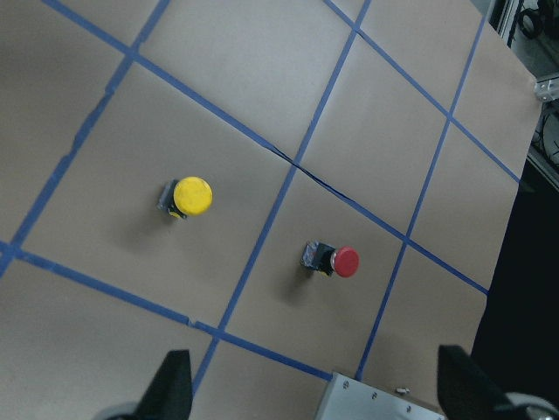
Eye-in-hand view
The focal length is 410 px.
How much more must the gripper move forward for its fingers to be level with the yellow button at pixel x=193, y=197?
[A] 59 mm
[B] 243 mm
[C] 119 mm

[B] 243 mm

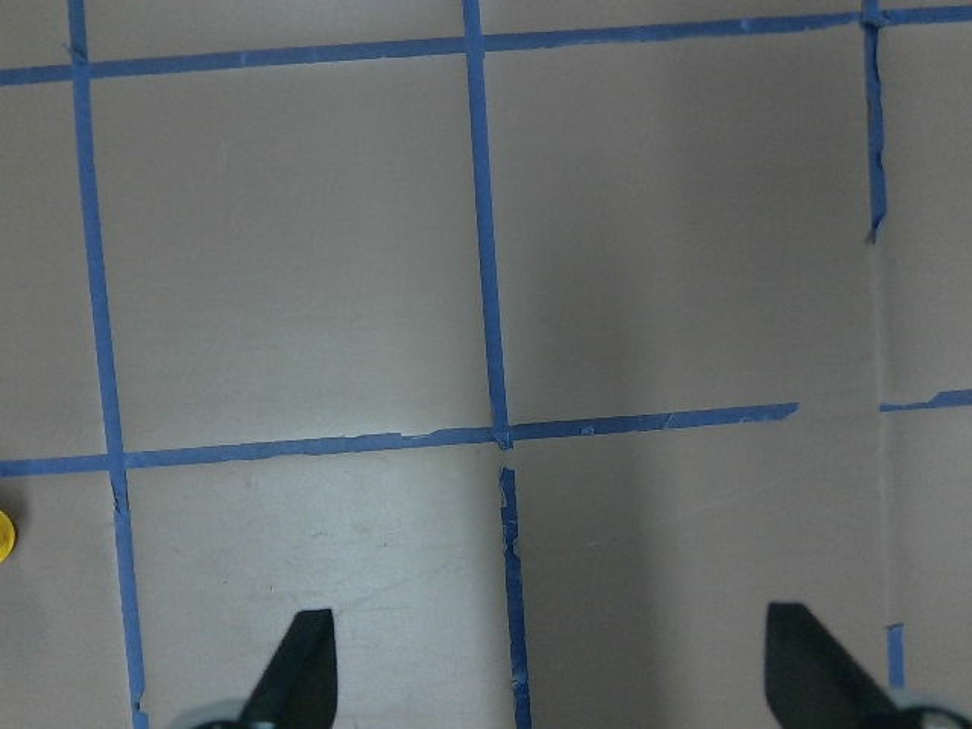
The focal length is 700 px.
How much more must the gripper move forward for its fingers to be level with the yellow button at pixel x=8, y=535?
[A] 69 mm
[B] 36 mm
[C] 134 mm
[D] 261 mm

[D] 261 mm

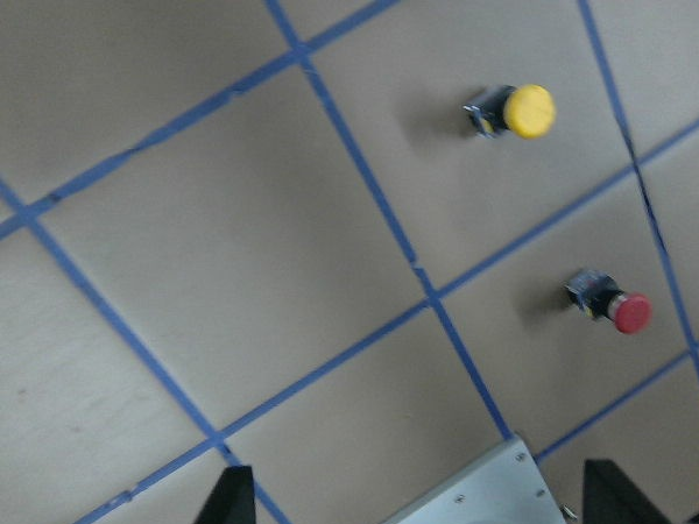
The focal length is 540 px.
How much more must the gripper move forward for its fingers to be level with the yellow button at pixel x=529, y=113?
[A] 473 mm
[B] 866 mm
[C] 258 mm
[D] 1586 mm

[C] 258 mm

